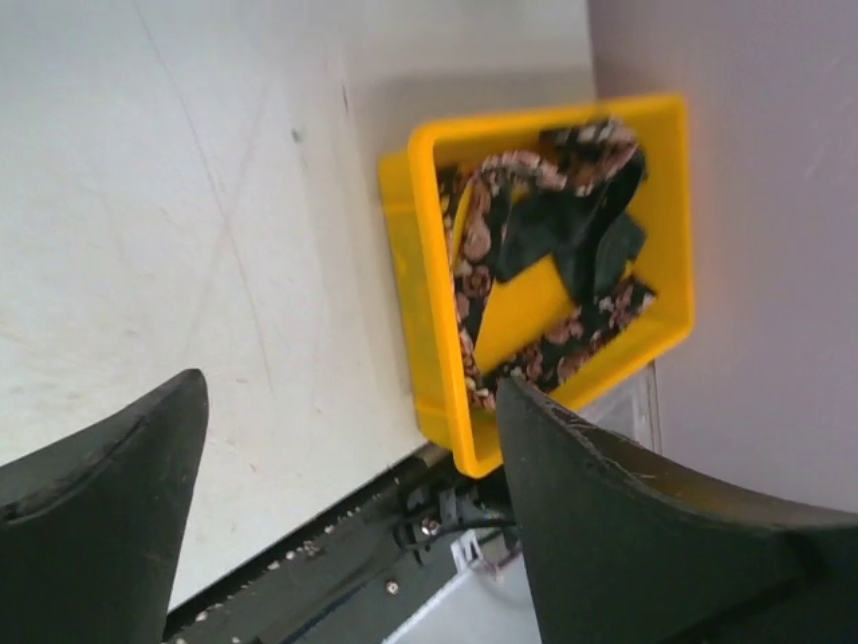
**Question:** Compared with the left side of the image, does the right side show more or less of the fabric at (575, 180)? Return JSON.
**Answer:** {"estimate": "more"}

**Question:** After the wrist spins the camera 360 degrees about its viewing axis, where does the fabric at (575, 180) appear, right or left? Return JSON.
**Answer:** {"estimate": "right"}

